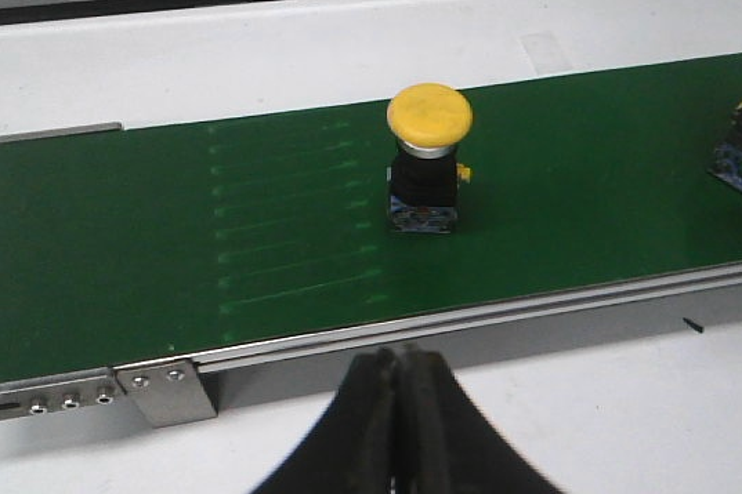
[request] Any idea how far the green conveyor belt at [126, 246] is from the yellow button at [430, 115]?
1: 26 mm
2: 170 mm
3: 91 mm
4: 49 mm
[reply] 2: 170 mm
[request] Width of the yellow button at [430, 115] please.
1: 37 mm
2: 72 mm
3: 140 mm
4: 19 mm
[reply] 1: 37 mm
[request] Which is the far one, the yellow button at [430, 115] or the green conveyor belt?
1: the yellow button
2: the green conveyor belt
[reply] 2: the green conveyor belt
